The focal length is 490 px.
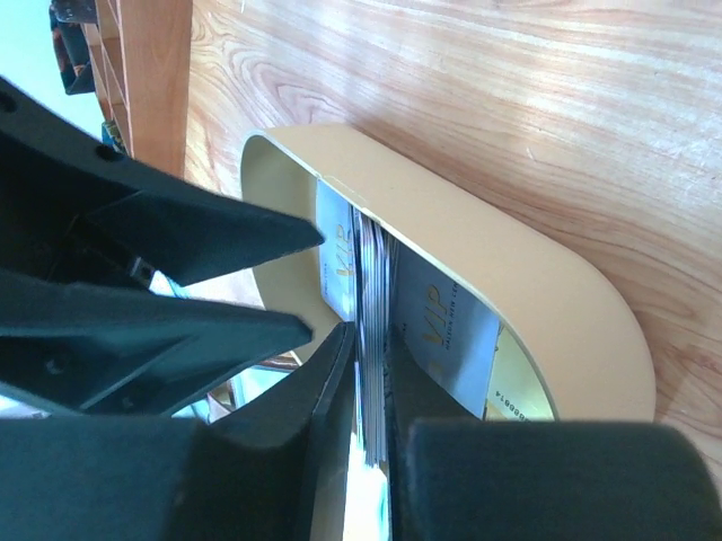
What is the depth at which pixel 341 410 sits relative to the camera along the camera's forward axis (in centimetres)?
8.0

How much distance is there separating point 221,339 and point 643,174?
13.1 cm

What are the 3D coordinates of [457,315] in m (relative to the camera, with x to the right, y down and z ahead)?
(0.035, 0.016, 0.173)

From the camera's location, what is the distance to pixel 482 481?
0.099ft

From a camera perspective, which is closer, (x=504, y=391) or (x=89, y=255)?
(x=504, y=391)

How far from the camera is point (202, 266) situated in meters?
0.20

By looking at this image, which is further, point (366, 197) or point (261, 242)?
point (261, 242)

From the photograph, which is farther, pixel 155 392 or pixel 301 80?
pixel 301 80

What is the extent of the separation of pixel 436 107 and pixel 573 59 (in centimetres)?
5.5

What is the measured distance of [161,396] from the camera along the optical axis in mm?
178

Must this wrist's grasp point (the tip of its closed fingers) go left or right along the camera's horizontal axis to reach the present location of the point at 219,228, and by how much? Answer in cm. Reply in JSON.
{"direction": "left", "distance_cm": 5.6}

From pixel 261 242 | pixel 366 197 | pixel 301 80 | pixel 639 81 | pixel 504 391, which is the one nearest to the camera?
pixel 639 81

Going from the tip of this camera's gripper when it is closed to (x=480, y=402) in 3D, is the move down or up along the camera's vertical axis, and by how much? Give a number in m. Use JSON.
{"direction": "down", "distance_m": 0.030}

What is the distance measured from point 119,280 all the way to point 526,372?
0.16 metres

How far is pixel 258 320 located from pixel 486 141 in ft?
0.30

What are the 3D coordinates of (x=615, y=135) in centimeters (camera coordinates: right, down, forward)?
(6.2, -3.3, 11.4)

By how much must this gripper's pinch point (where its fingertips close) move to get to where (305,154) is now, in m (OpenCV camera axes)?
(-0.022, -0.058, 0.018)

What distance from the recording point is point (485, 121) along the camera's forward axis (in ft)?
0.48

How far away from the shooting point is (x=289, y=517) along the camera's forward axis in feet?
0.18

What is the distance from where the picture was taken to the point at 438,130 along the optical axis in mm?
168

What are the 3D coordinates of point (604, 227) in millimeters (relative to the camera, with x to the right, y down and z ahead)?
(63, -11, 123)

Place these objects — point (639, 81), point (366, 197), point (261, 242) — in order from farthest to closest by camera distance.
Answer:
point (261, 242), point (366, 197), point (639, 81)

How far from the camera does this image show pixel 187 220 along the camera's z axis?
184 millimetres

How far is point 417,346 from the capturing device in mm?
199

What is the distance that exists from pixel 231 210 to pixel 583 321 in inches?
4.99

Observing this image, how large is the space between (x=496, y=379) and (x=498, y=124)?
8.5 centimetres

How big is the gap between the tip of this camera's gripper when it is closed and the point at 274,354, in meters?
0.04
